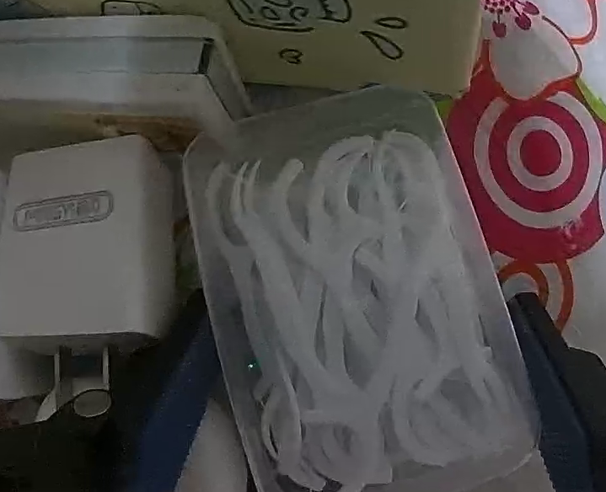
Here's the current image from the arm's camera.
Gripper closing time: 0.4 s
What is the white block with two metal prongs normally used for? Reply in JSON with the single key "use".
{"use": "charging or powering electronic devices from a wall socket"}
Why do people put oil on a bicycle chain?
Oil reduces friction and wear and helps keep the chain from rusting.
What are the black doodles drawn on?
The yellow surface at the top
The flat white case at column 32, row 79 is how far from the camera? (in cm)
9.6
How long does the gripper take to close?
0.4 s
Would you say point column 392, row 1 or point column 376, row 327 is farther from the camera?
point column 376, row 327
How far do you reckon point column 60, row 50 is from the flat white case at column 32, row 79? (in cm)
0.9
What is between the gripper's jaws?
A clear plastic box with white strips inside
